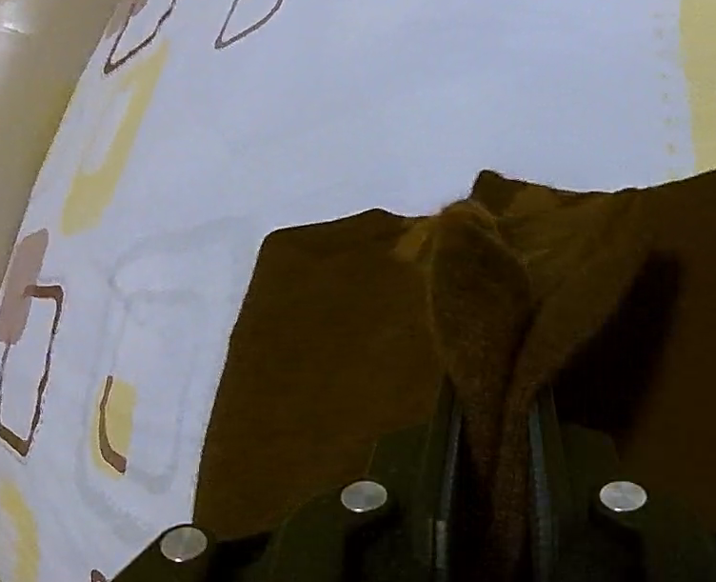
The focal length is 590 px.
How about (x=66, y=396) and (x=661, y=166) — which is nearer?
(x=661, y=166)

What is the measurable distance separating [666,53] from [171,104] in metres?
0.486

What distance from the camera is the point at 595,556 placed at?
0.068 metres

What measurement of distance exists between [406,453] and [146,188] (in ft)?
1.601

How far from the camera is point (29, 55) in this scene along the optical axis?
0.935 meters

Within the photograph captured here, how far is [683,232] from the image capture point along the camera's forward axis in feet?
0.500

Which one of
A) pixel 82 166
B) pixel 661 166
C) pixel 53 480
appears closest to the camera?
pixel 661 166

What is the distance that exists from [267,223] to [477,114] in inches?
5.75

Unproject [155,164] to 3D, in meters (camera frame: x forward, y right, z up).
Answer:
(0.523, -0.195, 0.113)

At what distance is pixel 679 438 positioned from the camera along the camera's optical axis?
5.20 inches

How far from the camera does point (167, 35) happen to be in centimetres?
68.1

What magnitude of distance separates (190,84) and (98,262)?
0.197 meters

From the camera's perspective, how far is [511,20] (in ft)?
0.843

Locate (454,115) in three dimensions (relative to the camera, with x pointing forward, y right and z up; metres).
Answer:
(0.263, 0.044, 0.082)

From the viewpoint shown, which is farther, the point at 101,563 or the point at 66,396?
the point at 66,396

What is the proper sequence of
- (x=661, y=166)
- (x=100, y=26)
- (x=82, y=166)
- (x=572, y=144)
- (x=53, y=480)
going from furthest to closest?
(x=100, y=26) > (x=82, y=166) > (x=53, y=480) > (x=572, y=144) > (x=661, y=166)

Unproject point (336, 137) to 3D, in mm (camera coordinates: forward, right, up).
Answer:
(324, -14, 85)

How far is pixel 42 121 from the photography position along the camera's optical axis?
951mm

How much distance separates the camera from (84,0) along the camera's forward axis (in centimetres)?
99.6

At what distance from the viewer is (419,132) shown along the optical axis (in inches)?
10.86

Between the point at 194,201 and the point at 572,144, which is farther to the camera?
the point at 194,201

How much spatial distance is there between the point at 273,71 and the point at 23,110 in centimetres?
78.7

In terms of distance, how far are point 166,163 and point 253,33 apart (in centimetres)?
13.7
